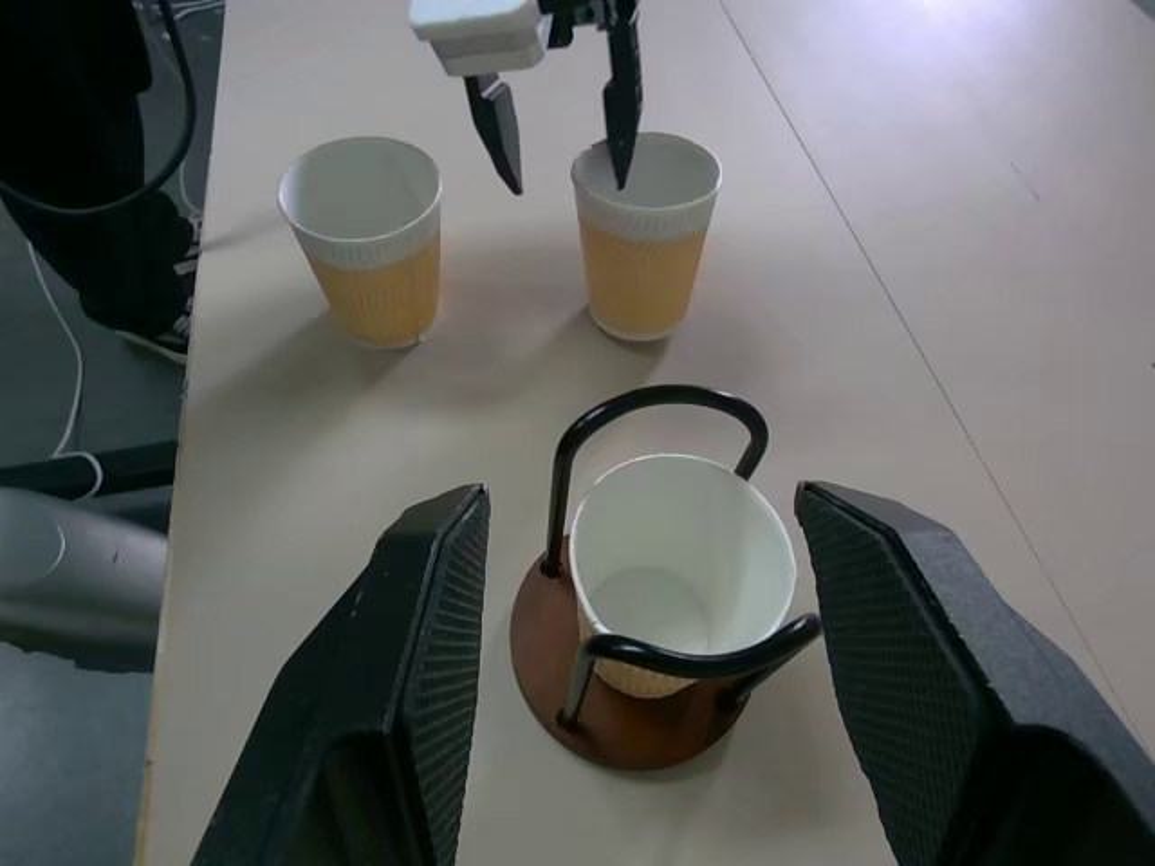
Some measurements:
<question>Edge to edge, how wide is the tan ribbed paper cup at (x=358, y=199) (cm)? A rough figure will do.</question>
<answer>Approx. 6 centimetres.</answer>
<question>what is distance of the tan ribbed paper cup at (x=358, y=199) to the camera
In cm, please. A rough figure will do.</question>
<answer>Approx. 35 centimetres.</answer>
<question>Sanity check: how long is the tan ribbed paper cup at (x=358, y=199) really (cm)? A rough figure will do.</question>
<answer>Approx. 10 centimetres.</answer>
